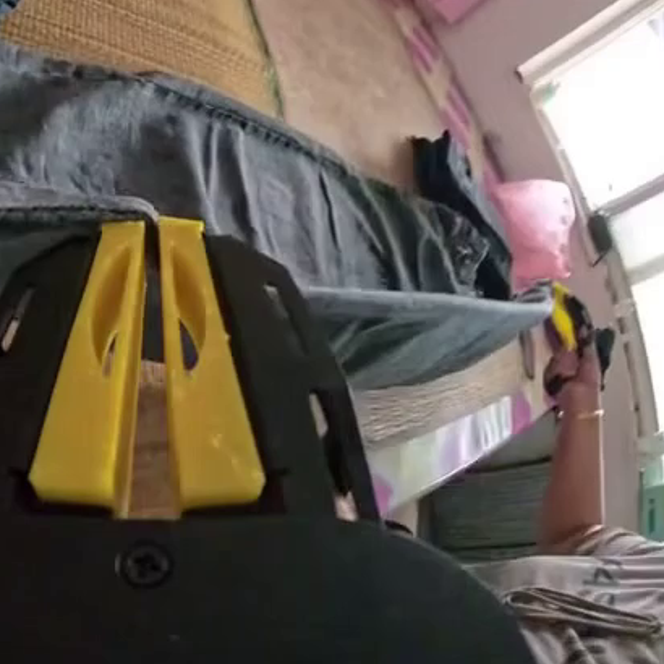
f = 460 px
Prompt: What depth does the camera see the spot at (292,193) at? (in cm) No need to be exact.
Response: Around 72 centimeters.

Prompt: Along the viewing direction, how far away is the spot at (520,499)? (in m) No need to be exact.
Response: I'd say 2.24 meters.

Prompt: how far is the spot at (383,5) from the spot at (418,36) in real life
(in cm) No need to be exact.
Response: The distance is about 36 centimeters.

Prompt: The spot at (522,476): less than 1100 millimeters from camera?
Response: No.

